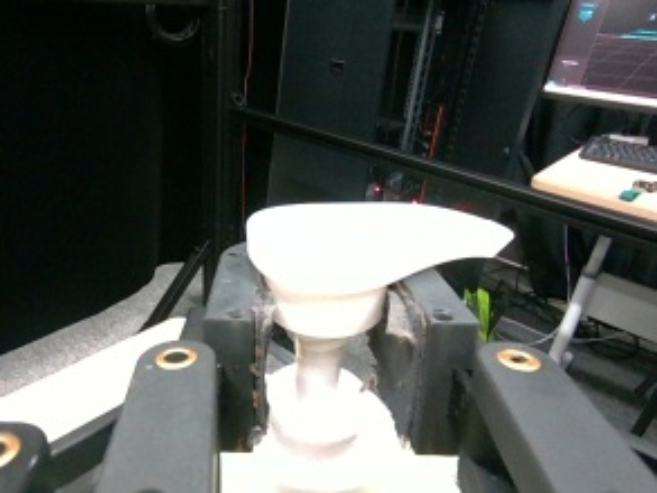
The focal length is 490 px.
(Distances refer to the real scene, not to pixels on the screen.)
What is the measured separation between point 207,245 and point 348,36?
0.77 meters

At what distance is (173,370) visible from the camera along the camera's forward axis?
66mm

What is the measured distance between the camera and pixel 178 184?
1.53m

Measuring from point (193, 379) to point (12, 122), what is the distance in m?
1.23

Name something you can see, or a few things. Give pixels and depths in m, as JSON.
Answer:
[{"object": "white collar", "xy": [319, 321], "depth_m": 0.090}]

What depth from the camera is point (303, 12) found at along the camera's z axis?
1.39 meters

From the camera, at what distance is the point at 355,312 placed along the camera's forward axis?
91 mm

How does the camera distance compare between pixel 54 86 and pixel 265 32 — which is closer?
pixel 54 86

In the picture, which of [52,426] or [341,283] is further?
[52,426]

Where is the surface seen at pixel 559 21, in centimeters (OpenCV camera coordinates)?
(57.0, -56.2, 128.2)

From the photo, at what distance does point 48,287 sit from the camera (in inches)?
49.76

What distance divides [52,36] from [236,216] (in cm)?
73.4

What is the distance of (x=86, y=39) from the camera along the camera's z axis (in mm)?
1111

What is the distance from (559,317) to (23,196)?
183.4 cm

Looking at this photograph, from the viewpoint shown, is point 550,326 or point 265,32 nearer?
point 265,32

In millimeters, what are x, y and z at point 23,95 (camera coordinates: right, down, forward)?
(-691, -344, 1038)

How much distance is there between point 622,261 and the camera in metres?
1.75

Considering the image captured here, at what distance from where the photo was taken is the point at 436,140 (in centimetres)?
191.4
